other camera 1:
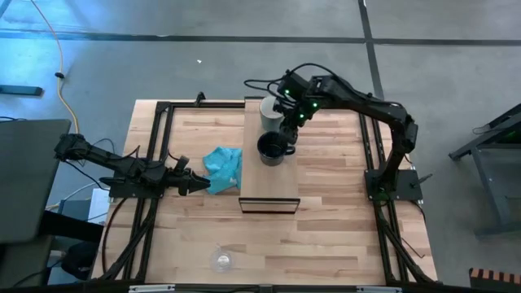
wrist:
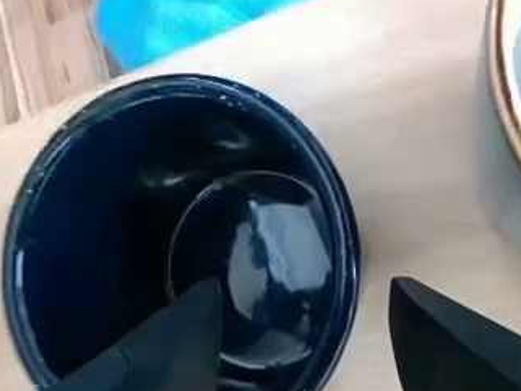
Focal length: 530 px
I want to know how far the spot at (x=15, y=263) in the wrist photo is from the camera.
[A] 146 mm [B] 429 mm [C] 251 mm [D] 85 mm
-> [A] 146 mm
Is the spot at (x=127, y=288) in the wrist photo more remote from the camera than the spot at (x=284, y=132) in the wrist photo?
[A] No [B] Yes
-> [B] Yes
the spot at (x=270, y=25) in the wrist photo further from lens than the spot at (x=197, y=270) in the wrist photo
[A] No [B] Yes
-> [B] Yes
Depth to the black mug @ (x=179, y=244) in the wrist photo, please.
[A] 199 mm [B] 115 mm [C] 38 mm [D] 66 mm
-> [A] 199 mm
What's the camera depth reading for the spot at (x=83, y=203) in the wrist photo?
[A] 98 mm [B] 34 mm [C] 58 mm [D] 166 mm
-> [D] 166 mm
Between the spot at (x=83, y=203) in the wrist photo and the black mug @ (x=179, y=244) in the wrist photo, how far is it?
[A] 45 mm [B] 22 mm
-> [A] 45 mm
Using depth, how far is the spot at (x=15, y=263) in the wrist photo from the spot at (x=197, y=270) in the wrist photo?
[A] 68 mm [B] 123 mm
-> [A] 68 mm
